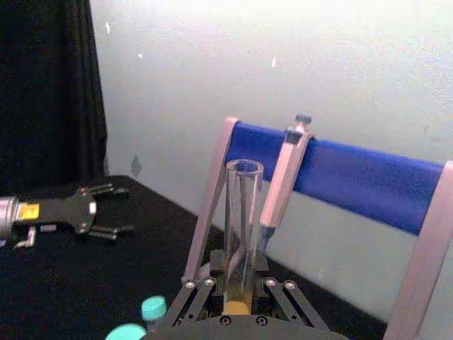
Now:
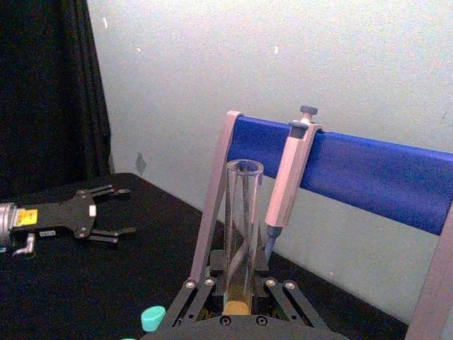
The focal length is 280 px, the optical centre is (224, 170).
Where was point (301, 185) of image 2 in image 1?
[294, 188]
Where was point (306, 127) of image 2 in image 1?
[301, 135]
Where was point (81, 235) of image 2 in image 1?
[82, 230]
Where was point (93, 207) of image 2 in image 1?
[93, 204]
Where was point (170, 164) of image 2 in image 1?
[166, 168]
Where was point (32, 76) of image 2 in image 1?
[32, 76]
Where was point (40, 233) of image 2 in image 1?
[41, 227]
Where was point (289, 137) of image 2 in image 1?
[284, 143]
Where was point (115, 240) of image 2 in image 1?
[114, 237]
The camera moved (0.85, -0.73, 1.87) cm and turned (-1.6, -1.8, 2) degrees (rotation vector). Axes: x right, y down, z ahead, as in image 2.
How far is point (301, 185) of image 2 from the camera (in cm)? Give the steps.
In image 1: (294, 188)
Lens distortion: small
Without the rotation = (294, 188) rotated by (1.6, 1.8, -2) degrees = (304, 178)
Shift in y = 178 - 185 = -7 px, too small to triangulate
Depth ≈ 31.6 cm
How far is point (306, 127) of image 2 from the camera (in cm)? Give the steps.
In image 1: (301, 135)
Lens distortion: small
Without the rotation = (301, 135) rotated by (1.6, 1.8, -2) degrees = (309, 124)
Shift in x = 309 - 306 = 3 px, too small to triangulate
Depth ≈ 28.6 cm
